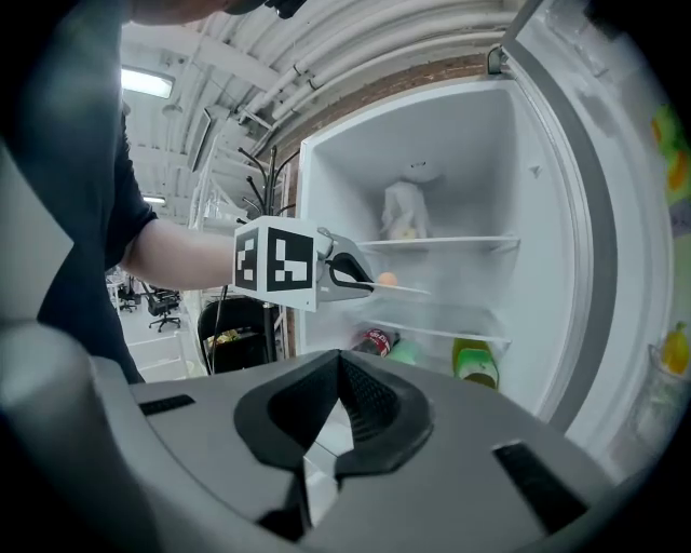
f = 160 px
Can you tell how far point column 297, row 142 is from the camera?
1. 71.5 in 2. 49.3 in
2. 49.3 in
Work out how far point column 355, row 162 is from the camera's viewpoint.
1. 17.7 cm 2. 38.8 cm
2. 38.8 cm
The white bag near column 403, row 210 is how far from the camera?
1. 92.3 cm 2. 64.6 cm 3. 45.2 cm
3. 45.2 cm
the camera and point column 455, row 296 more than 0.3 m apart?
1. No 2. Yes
2. Yes
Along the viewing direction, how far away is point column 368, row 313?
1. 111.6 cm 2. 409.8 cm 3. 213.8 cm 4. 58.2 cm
4. 58.2 cm
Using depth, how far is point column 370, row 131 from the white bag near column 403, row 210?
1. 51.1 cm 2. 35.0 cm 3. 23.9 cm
3. 23.9 cm
